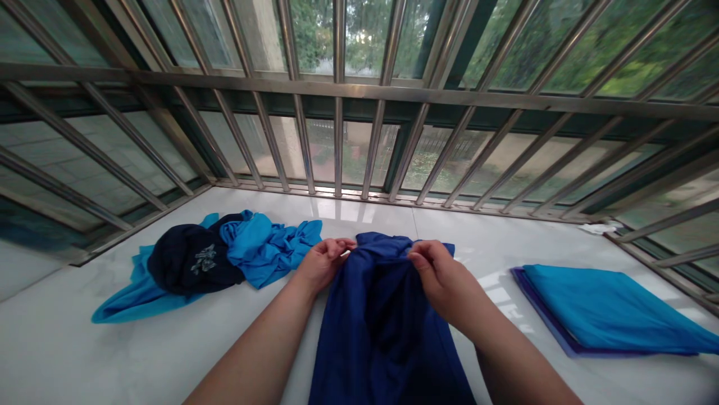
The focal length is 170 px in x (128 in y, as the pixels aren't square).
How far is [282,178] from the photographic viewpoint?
0.625 meters

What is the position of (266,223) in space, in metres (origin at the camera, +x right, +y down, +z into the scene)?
(-0.227, 0.091, 0.449)

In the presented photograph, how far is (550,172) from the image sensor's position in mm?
505

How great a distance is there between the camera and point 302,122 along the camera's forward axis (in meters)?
0.458

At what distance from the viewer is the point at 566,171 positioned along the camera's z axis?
60.0 centimetres

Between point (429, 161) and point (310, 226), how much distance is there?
4926mm

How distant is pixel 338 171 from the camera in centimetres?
56.6

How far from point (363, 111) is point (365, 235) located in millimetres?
442

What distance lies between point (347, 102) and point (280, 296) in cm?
58.4

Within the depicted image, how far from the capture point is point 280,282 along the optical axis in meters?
0.384

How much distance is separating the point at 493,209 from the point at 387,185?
0.399 m

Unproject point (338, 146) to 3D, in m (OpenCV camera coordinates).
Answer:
(-0.046, -0.191, 0.493)

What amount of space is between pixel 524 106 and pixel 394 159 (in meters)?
0.327

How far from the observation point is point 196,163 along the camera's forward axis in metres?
0.616

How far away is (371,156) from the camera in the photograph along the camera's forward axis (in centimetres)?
51.3

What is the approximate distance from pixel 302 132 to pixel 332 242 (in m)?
0.389

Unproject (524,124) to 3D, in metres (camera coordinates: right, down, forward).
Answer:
(0.446, -0.251, 0.455)

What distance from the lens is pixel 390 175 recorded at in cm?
65.0
